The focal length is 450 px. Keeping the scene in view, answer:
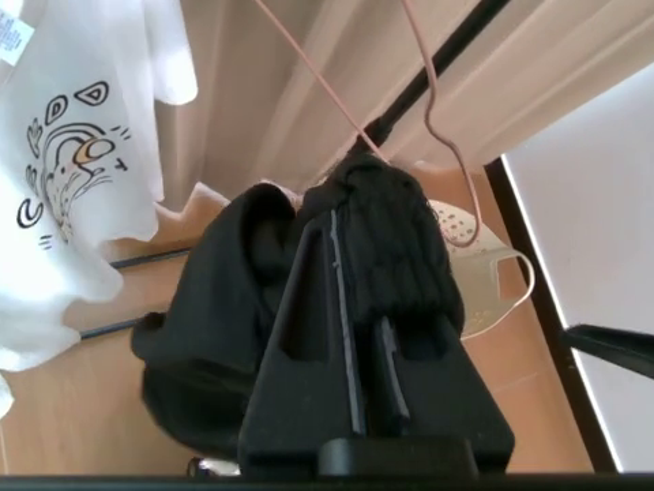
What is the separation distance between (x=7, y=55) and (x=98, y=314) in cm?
98.5

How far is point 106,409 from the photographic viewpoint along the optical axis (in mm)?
1087

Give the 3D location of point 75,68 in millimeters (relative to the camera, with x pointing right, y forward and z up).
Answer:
(-222, 387, 157)

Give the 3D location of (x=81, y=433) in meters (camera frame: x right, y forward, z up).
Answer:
(-0.596, 1.055, -0.457)

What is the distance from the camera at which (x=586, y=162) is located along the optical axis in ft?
4.467

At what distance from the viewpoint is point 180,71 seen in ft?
1.820

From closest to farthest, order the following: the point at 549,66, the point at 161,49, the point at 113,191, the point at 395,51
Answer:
the point at 161,49 < the point at 113,191 < the point at 395,51 < the point at 549,66

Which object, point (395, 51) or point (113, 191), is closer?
point (113, 191)

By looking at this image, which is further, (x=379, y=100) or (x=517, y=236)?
(x=517, y=236)

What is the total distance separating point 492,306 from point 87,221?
3.235 ft

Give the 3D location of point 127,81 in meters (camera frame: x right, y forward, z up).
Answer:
(-0.218, 0.482, 0.181)

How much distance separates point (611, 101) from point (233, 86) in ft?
3.560

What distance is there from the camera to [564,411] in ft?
4.981

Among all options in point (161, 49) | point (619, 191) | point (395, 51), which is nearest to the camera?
point (161, 49)

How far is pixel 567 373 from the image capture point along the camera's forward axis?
1529mm

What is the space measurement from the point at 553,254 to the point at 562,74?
2.075ft

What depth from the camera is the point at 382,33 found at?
0.747 m

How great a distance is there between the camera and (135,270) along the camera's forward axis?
3.934ft

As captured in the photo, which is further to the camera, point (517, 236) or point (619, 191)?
point (517, 236)

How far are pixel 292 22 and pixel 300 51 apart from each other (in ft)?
0.149

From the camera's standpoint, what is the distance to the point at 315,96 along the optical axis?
3.102 feet

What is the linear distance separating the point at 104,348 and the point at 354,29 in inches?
37.75

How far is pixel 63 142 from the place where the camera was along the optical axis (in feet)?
1.527
